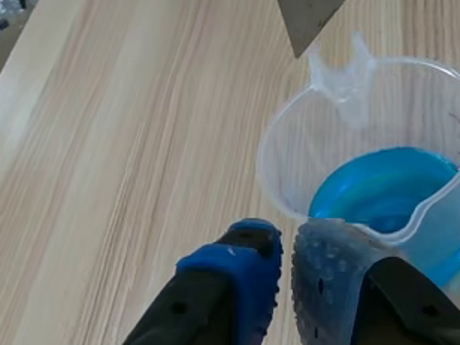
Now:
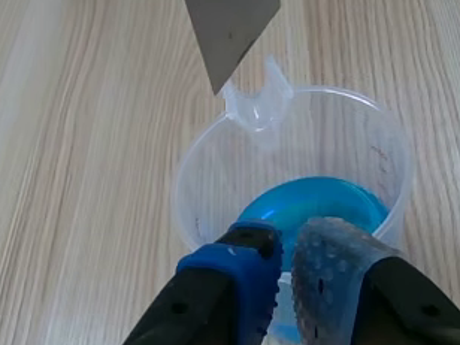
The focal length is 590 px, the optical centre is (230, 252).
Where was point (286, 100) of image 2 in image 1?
[369, 71]
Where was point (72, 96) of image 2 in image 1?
[177, 78]
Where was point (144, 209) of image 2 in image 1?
[237, 180]
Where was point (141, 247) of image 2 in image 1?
[233, 214]
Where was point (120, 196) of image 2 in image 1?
[216, 168]
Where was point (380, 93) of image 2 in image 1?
out of view
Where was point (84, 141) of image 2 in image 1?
[186, 119]
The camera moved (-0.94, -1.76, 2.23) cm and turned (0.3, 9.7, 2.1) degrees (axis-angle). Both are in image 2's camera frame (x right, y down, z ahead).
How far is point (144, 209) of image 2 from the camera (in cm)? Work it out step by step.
In image 1: (237, 180)
Lens distortion: small
Corrected for the turn = (237, 180) rotated by (-0.3, -9.7, -2.1) degrees = (134, 184)
Parallax in y = 184 - 209 = -25 px
Pixels from centre = 184 - 252 = -68 px
Depth = (focal length × move down - pixels from centre × move ahead) / parallax = (590 × (-1.76) - (-68) × 2.23) / (-25) = (-1038.4 - (-151.64)) / (-25) = -886.76 / (-25) = 35.5 cm
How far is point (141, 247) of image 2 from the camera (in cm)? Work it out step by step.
In image 1: (233, 214)
Lens distortion: small
Corrected for the turn = (233, 214) rotated by (-0.3, -9.7, -2.1) degrees = (131, 218)
Parallax in y = 218 - 247 = -29 px
Pixels from centre = 218 - 252 = -34 px
Depth = (focal length × move down - pixels from centre × move ahead) / parallax = (590 × (-1.76) - (-34) × 2.23) / (-29) = (-1038.4 - (-75.82)) / (-29) = -962.58 / (-29) = 33.2 cm
